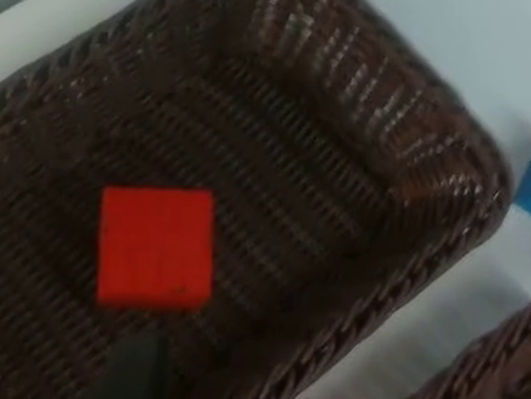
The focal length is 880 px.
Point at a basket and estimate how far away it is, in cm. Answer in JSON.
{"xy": [251, 83], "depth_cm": 47.9}
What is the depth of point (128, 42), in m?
0.427
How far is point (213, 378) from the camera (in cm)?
41.0
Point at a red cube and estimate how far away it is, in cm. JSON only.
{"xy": [157, 230], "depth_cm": 38.9}
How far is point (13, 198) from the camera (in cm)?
44.2
